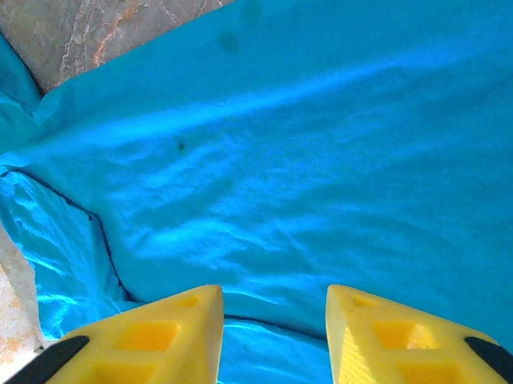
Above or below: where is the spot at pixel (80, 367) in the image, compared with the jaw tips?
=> below
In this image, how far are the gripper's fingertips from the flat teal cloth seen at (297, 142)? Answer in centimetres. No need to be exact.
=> 10
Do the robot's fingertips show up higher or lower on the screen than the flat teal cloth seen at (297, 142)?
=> lower
